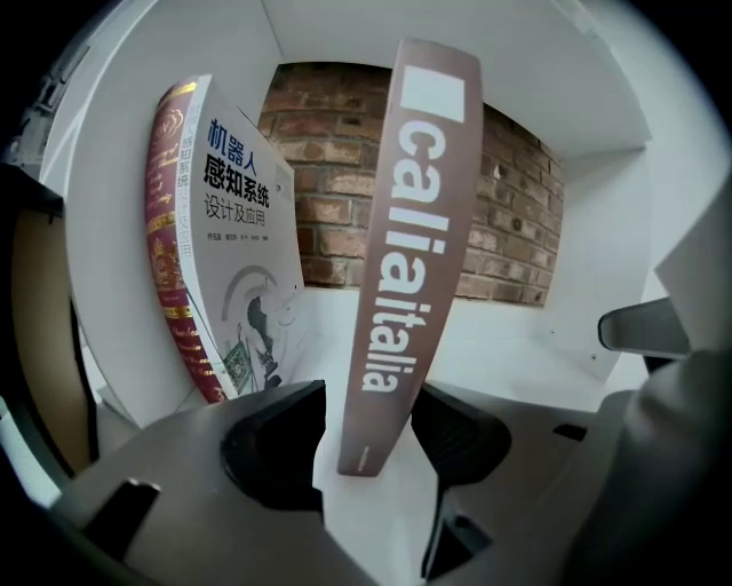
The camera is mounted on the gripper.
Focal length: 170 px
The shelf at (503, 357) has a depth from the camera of 0.251 meters.
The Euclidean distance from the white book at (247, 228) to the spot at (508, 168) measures 0.546 meters.
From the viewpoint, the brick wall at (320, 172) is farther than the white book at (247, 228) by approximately 0.160 meters.
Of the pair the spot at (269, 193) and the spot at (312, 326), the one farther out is the spot at (312, 326).
